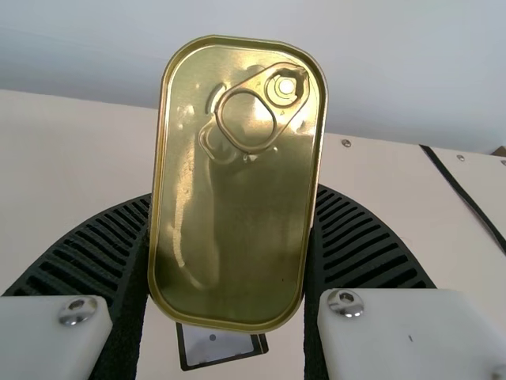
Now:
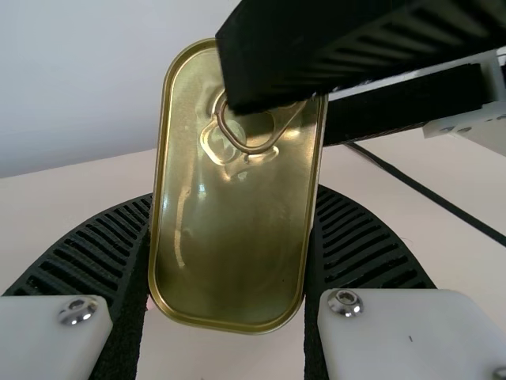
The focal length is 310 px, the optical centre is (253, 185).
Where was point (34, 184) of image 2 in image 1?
[103, 121]
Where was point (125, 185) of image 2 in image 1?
hidden
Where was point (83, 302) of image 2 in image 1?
on the gripper
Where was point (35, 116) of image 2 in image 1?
[130, 36]
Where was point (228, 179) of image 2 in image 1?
moved
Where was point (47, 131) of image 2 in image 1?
[137, 58]
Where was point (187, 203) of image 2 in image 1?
moved
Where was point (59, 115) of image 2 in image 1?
[157, 44]
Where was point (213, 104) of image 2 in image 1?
moved
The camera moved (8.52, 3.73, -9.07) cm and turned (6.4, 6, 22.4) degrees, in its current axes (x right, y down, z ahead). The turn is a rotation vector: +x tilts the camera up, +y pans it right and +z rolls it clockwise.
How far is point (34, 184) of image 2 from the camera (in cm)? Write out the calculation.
Match in image 1: (103, 121)
Lens distortion: small
Without the rotation = (103, 121) rotated by (-6.4, -6, -22.4) degrees = (55, 224)
Disparity in y = 224 − 184 = 40 px
Pixels from centre = 224 − 185 = 39 px
Depth = (focal length × move down − pixels from centre × move ahead) ÷ disparity = (310 × 3.73 − 39 × (-9.07)) ÷ 40 = (1156.3 − (-353.73)) ÷ 40 = 1510.03 ÷ 40 = 37.8 cm
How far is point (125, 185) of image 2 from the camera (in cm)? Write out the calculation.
Match in image 1: hidden, so can't triangulate
Depth ≈ 39.4 cm
